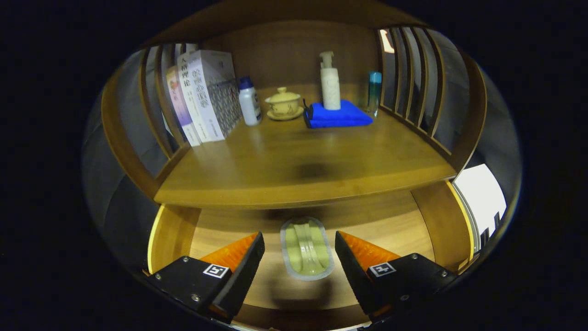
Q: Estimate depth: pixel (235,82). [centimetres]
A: Around 32.4 cm.
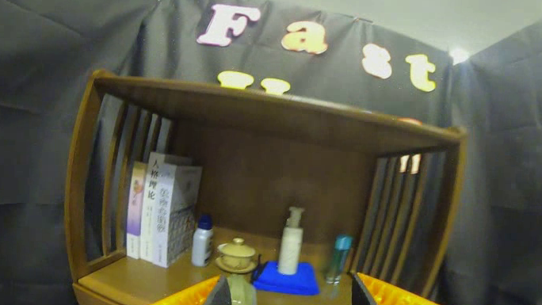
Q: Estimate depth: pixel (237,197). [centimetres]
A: Around 64.4 cm.
